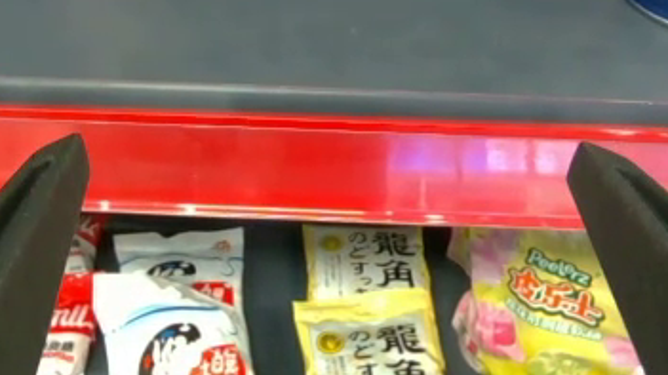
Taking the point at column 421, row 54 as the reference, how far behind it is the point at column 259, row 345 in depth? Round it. 0.29 m
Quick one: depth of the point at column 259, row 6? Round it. 0.23 m
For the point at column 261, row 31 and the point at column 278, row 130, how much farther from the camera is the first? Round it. 0.03 m
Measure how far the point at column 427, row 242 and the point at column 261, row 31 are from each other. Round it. 0.40 m
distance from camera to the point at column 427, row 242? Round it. 0.59 m
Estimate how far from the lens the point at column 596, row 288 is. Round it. 0.41 m
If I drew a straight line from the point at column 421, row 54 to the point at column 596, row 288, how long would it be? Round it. 0.27 m
